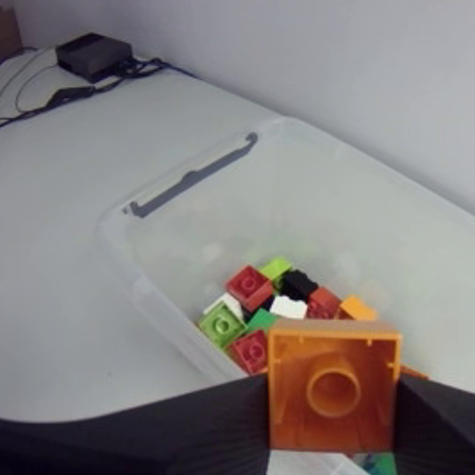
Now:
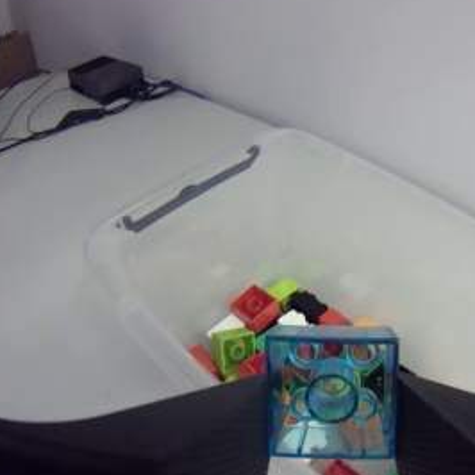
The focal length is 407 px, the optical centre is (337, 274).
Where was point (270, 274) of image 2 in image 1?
[263, 253]
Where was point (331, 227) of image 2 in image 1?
[323, 211]
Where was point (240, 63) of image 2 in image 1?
[230, 44]
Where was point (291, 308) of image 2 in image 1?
[285, 287]
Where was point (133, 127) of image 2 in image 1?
[123, 106]
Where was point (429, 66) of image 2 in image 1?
[418, 55]
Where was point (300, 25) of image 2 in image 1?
[293, 10]
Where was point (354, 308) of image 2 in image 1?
[343, 286]
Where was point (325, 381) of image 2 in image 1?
moved
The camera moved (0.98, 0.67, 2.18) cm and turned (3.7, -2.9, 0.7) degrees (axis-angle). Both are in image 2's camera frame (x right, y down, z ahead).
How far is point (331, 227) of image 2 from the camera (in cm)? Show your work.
Match in image 1: (323, 211)
Lens distortion: small
With the camera's turn undone = (323, 211) rotated by (-3.7, 2.9, -0.7) degrees = (343, 238)
Disparity in x = 343 - 331 = 12 px
Pixels from centre = 343 - 337 = 6 px
Depth = (focal length × move right - pixels from centre × move ahead) / disparity = (407 × 0.98 - 6 × 2.18) / 12 = (398.86 - 13.08) / 12 = 385.78 / 12 = 32.1 cm
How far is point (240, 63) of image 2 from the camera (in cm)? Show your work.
Match in image 1: (230, 44)
Lens distortion: too large to triangulate
Estimated depth ≈ 63.9 cm
